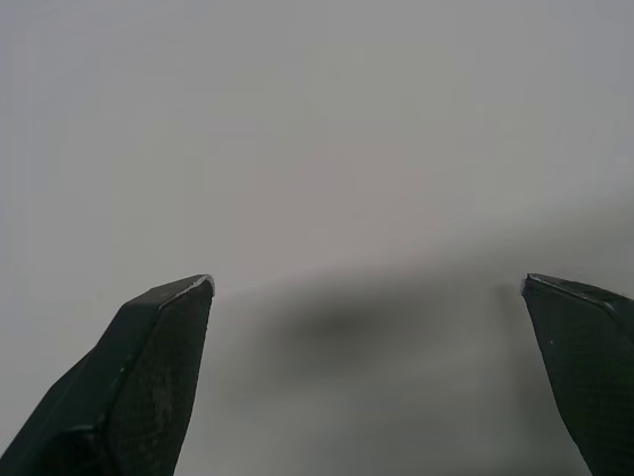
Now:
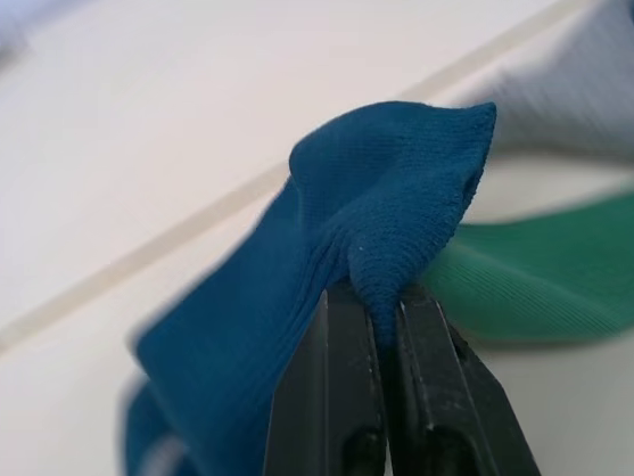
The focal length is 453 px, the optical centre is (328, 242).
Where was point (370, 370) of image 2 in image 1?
on the gripper
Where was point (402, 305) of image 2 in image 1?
on the gripper
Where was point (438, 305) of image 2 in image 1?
on the gripper
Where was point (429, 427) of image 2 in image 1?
on the gripper
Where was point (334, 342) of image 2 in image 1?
on the gripper
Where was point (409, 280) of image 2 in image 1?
on the gripper
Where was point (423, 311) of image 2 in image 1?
on the gripper
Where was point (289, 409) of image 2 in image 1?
on the gripper
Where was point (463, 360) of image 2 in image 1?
on the gripper
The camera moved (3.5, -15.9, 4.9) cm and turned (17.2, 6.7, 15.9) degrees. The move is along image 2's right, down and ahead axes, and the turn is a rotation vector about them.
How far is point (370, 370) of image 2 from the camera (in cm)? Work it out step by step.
Match in image 1: it moves with the camera, so can't triangulate
Depth by eye: about 6.3 cm
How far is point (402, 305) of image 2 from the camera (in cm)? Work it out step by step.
Match in image 1: it moves with the camera, so can't triangulate
Depth by eye: about 7.4 cm
